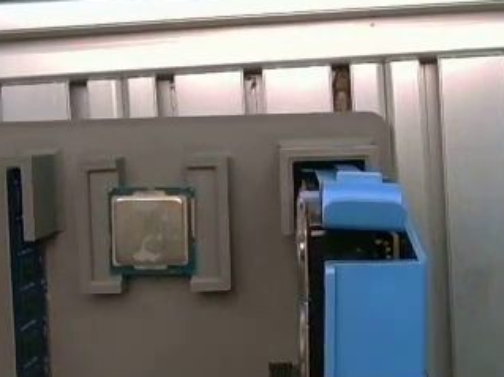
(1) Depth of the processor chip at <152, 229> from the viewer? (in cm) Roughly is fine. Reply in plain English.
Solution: The processor chip at <152, 229> appears at a camera distance of 26 cm.
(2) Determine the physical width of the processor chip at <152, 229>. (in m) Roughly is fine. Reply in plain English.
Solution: The processor chip at <152, 229> is approximately 0.03 m in width.
